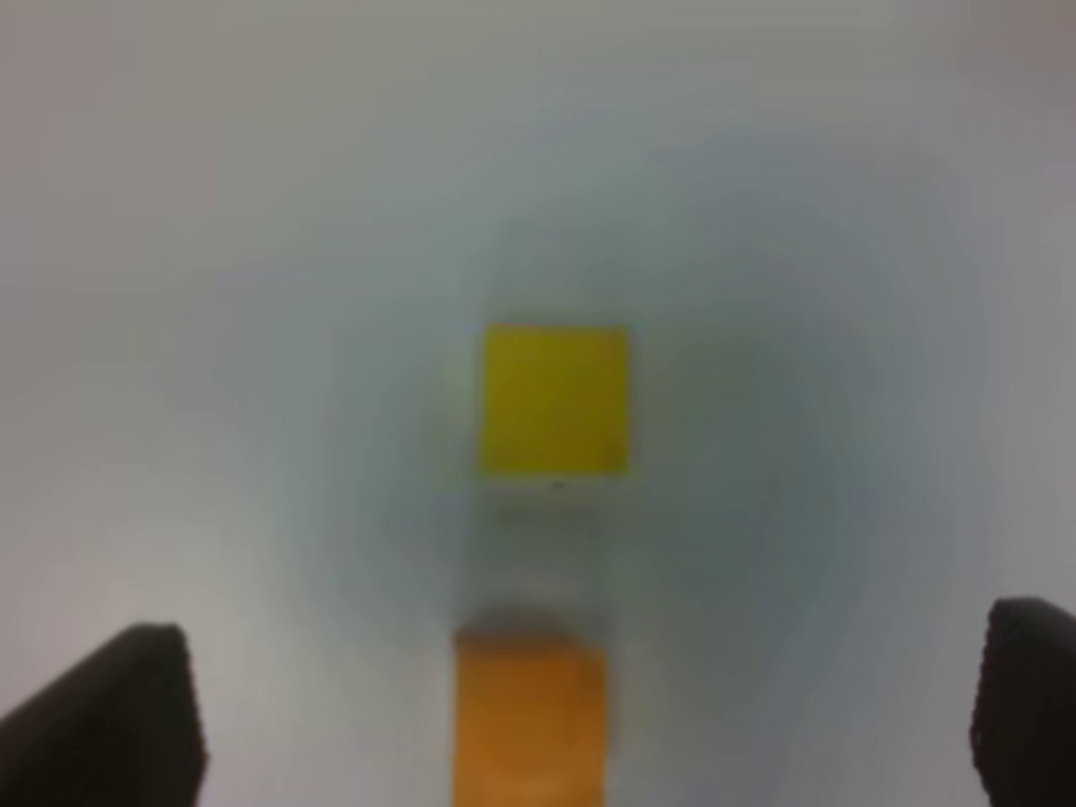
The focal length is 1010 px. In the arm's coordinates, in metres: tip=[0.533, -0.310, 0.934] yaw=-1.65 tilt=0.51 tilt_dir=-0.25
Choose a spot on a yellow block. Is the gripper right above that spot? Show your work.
Yellow block: at (555, 395)
Going straight down, the gripper lands at: (489, 580)
Gap right in the image ≈ 0.016 m
Gap up in the image ≈ 0.051 m
Image right, in the arm's axes = (cos(yaw), sin(yaw)) = (cos(-1.65), sin(-1.65)) = (-0.079, -0.997)
Image up, in the arm's axes = (-sin(yaw), cos(yaw)) = (0.997, -0.079)
Move = gap right * image right + gap up * image up = 0.016 * (-0.079, -0.997) + 0.051 * (0.997, -0.079) = (0.050, -0.020) m
Target = tip + move = (0.533, -0.310) + (0.050, -0.020) = (0.583, -0.330) m
Distance to move = sqrt(0.050^2 + (-0.020)^2) = 0.054 m
Lined up (within 0.02 m)? 0.054 >= 0.02, so no
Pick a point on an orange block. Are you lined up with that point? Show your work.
Orange block: at (532, 696)
Going straight down, the gripper lands at: (489, 580)
Gap right in the image ≈ 0.009 m
Gap up in the image ≈ -0.027 m
Image right, in the arm's axes = (cos(yaw), sin(yaw)) = (cos(-1.65), sin(-1.65)) = (-0.079, -0.997)
Image up, in the arm's axes = (-sin(yaw), cos(yaw)) = (0.997, -0.079)
Move = gap right * image right + gap up * image up = 0.009 * (-0.079, -0.997) + (-0.027) * (0.997, -0.079) = (-0.028, -0.007) m
Target = tip + move = (0.533, -0.310) + (-0.028, -0.007) = (0.505, -0.317) m
Distance to move = sqrt((-0.028)^2 + (-0.007)^2) = 0.029 m
Lined up (within 0.02 m)? 0.029 >= 0.02, so no
